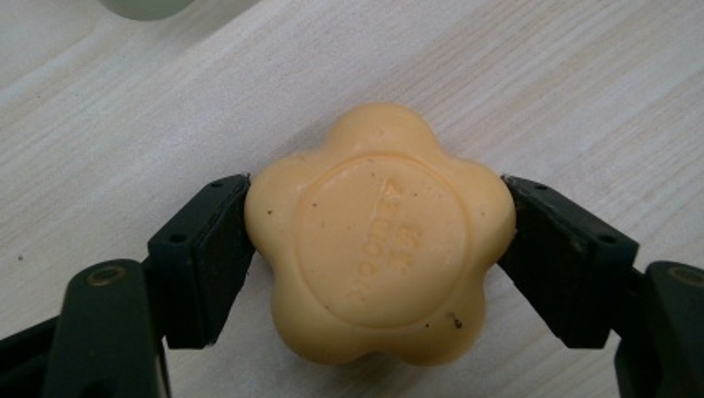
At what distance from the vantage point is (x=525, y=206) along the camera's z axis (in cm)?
8.6

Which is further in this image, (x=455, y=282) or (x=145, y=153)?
(x=145, y=153)

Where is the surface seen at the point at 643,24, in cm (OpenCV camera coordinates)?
(9.6, -5.8, 11.8)

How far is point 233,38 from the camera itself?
115 mm

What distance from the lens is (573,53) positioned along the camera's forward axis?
0.118m

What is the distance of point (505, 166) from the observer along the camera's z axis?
0.381 ft

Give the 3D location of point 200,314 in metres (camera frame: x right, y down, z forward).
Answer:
(-0.029, 0.022, 0.069)

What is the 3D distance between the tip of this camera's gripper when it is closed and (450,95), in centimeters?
4.2

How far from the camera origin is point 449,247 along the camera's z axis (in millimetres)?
70

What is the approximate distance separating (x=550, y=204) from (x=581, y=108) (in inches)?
2.22

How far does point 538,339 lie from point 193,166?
0.123m

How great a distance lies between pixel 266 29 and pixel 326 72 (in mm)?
24

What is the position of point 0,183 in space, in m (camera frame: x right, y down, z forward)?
(-0.111, -0.005, 0.113)

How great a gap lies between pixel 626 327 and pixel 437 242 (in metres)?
0.039

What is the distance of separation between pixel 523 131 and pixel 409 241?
0.071m

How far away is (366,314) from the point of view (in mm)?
78

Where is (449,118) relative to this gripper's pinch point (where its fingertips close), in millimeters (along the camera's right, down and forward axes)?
(21, -28, 5)

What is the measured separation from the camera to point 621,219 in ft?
0.382

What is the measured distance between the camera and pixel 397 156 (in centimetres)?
7.2

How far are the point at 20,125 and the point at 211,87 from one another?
0.201 feet

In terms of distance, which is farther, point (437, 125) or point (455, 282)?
point (437, 125)

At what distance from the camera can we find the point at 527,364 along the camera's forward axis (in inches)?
4.50

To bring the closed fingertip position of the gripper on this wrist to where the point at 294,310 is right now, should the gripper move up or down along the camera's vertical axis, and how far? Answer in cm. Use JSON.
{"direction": "down", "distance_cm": 2.0}

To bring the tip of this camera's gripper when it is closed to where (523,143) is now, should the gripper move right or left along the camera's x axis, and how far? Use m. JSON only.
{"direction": "right", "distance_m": 0.046}

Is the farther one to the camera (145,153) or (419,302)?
(145,153)
